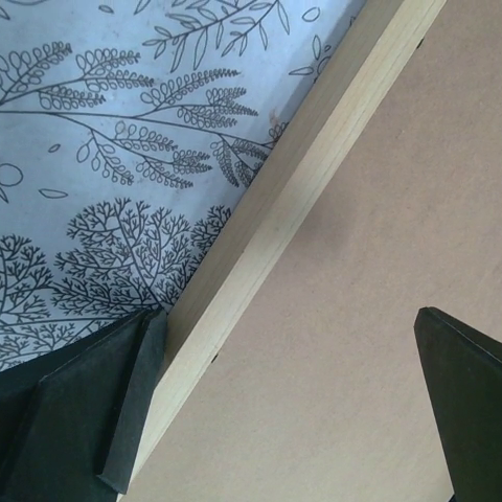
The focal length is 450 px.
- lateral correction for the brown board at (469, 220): Right.
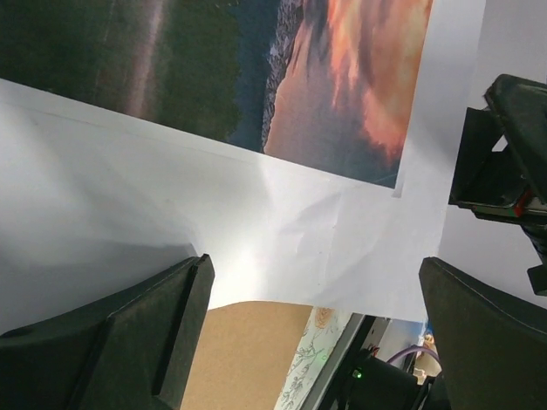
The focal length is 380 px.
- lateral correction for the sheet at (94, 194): Left.
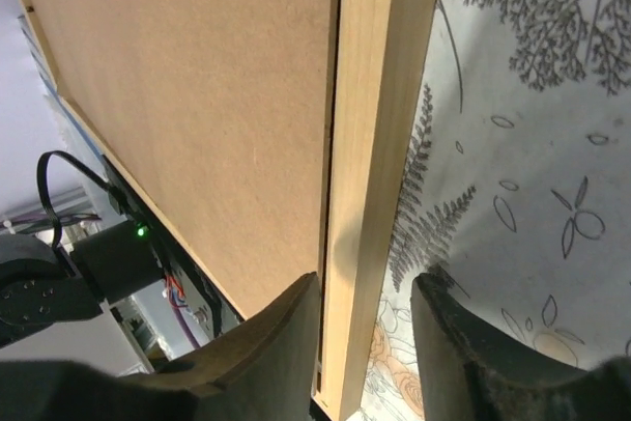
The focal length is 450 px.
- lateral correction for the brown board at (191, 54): Left.
